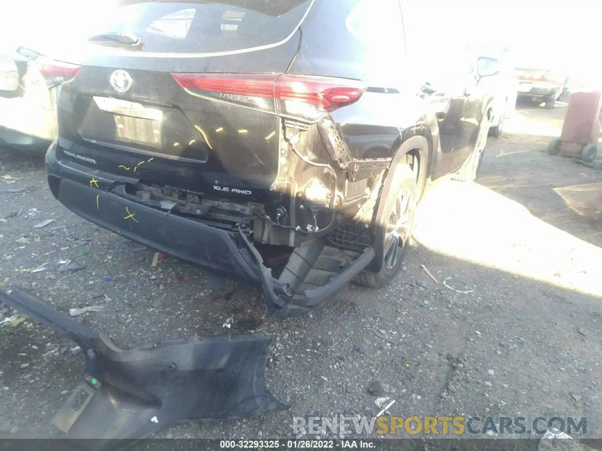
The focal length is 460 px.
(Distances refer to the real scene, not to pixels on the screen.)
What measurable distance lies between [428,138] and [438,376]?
1824mm

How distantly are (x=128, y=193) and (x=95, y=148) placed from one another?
360 mm

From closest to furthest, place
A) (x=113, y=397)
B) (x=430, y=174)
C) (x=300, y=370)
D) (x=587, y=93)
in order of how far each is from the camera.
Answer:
(x=113, y=397) → (x=300, y=370) → (x=430, y=174) → (x=587, y=93)

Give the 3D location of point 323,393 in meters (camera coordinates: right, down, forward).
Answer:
(0.13, 0.95, 2.59)

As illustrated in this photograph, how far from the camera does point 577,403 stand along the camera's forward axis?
8.75 ft

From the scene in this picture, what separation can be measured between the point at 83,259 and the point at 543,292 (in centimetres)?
379

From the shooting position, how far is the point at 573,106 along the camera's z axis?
8.37 meters

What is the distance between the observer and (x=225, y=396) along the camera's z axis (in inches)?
93.6

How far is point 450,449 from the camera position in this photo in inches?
92.0

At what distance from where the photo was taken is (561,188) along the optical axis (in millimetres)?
6457

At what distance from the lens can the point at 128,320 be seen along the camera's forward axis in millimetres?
3053

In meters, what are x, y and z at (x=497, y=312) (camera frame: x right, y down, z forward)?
(1.49, 0.66, 3.48)

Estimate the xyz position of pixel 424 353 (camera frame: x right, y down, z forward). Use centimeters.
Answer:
(80, 83, 298)

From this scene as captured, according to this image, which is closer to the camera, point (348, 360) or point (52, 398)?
point (52, 398)

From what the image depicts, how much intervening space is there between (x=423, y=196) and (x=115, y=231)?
2.64 m

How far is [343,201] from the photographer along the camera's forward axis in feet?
8.46

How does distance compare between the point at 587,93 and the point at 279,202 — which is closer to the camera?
the point at 279,202

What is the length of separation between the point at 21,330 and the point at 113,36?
6.22ft

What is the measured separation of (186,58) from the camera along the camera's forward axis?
2365 mm

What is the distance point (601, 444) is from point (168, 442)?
2.23m

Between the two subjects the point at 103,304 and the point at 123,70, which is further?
the point at 103,304

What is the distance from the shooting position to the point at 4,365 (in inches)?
102

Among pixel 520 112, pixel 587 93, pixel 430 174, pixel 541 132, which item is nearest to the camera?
pixel 430 174
